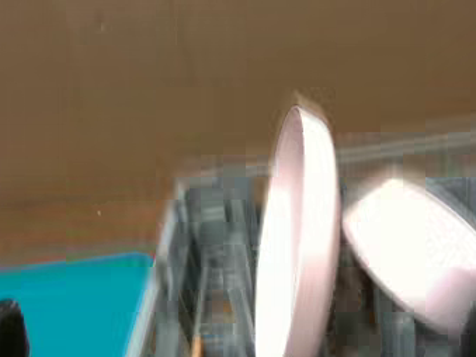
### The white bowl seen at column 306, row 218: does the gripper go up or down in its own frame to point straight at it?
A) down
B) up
A)

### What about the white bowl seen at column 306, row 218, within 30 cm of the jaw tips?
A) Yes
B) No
A)

